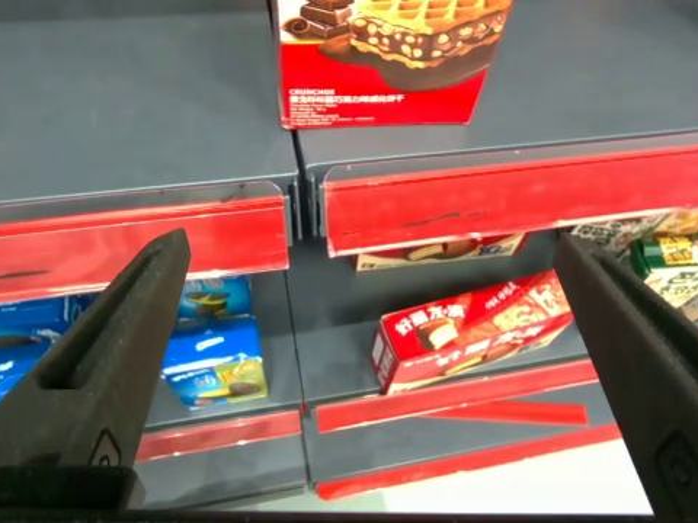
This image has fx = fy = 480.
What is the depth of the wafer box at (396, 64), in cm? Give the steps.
Actual size: about 9.8 cm
Edge pixels: (279, 64), (489, 64)
Size in pixels = 489 - 279 = 210 px
Distance = focal length * actual size / size in pixels = 480 * 9.8 / 210 = 22.4 cm
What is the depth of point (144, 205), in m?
0.227
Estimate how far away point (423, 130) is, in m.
0.251
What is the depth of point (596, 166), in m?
0.255
